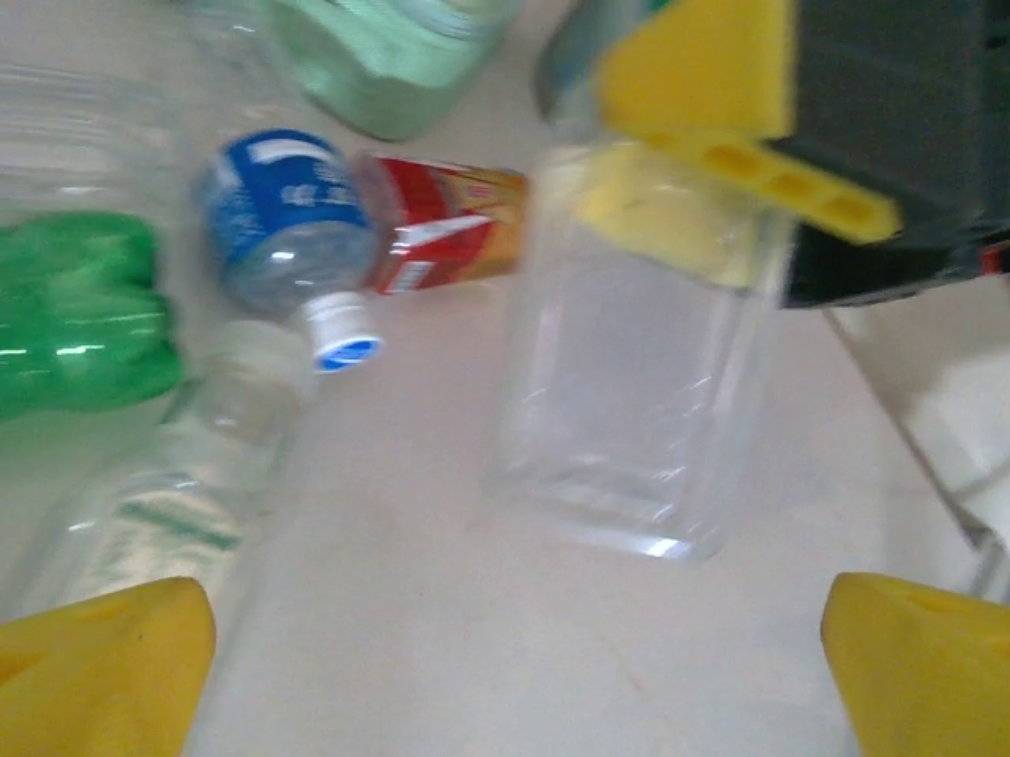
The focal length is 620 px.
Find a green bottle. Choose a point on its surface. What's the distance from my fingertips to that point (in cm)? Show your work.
Where the fingertips would meet: at (516, 608), depth ≈ 9.4 cm
Green bottle: at (86, 327), depth ≈ 16.7 cm
Forward = object depth − fingertip depth = 16.7 − 9.4 = 7.3 cm
Right of the fingertips ≈ -11.6 cm
Down from the fingertips ≈ -4.9 cm
Distance = √(forward² + right² + down²) = √(7.3² + (-11.6)² + (-4.9)²) = 14.6 cm
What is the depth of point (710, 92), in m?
0.110
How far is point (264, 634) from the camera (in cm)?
21.5
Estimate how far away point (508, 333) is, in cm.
34.9
